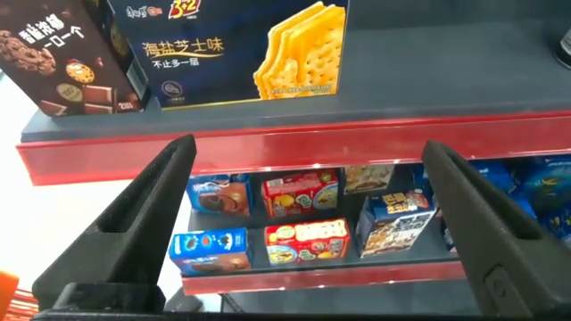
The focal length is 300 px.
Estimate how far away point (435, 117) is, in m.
0.230
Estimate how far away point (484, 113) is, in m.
0.232
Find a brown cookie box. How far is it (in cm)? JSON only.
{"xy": [58, 61], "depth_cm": 19.8}
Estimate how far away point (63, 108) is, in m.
0.234
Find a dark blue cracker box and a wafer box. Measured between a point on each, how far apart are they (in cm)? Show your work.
Dark blue cracker box: at (207, 252), depth ≈ 48.2 cm
Wafer box: at (225, 50), depth ≈ 19.8 cm
Gap in the image plane ≈ 23.8 cm
Depth gap = 48.2 − 19.8 = 28.4 cm
Distance = √(gap in the image plane² + depth gap²) = √(23.8² + 28.4²) = 37.1 cm
